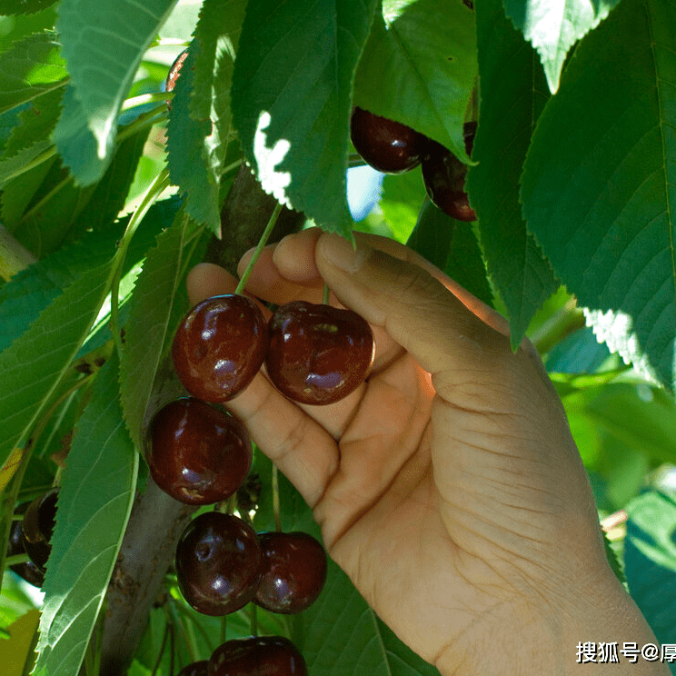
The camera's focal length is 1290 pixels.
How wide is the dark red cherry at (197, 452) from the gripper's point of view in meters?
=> 0.026 m
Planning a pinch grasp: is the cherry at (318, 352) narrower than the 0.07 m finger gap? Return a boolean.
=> true
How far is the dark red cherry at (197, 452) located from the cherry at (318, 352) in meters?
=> 0.041 m
